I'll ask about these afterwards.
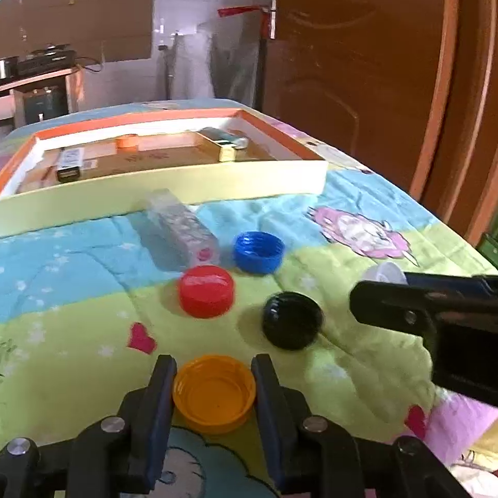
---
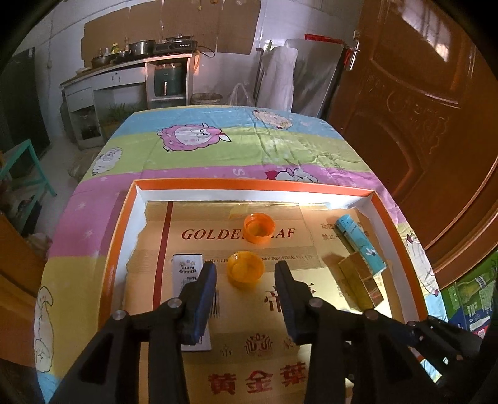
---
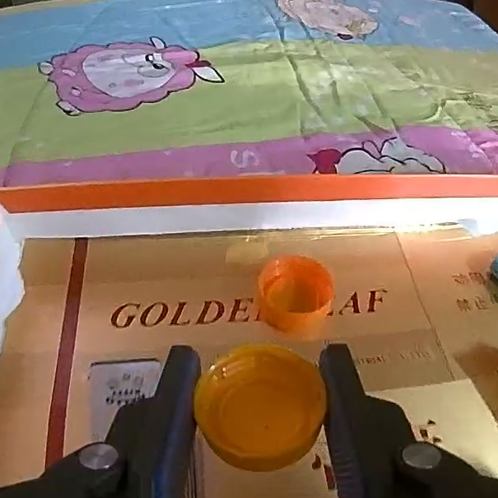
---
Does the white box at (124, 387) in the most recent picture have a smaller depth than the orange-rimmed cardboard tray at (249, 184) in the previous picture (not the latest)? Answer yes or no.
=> yes
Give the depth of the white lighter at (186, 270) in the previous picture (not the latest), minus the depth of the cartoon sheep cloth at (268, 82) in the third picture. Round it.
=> -0.19 m
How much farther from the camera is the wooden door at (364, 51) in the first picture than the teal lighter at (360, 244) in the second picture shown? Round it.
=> 0.36 m
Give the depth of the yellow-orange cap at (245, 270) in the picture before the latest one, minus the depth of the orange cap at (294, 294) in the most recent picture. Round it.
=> -0.05 m
